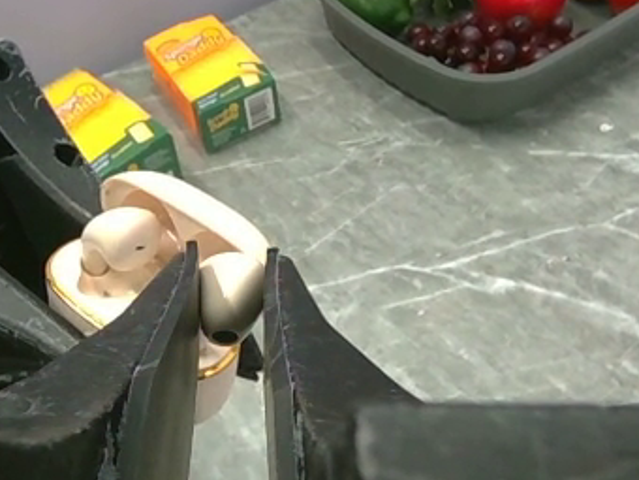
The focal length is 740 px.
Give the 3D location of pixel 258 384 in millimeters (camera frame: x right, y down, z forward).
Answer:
(-40, 92, 478)

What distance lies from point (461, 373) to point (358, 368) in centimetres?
39.9

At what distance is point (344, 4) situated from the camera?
0.650 metres

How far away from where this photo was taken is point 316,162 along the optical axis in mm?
597

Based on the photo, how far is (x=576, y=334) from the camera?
0.490 metres

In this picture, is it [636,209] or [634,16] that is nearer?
[636,209]

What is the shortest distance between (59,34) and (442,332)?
0.449m

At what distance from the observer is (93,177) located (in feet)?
0.680

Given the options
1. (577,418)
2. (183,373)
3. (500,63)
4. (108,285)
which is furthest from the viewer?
(500,63)

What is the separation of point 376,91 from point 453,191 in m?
0.131

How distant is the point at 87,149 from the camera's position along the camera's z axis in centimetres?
52.6

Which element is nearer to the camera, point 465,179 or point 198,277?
point 198,277

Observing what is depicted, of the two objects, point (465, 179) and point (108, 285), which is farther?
point (465, 179)

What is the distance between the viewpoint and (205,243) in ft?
0.563

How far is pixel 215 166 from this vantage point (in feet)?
1.972

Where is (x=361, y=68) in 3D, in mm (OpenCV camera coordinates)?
(38, -156, 667)

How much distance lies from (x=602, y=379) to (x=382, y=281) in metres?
0.149

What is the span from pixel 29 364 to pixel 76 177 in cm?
5.5

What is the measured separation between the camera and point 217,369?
0.166 m

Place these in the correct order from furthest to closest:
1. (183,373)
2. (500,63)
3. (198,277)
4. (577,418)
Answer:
(500,63)
(198,277)
(183,373)
(577,418)

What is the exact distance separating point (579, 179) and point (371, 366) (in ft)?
1.694

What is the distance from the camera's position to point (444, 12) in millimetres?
675

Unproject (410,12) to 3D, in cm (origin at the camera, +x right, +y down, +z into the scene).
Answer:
(8.1, -20.3, 65.2)
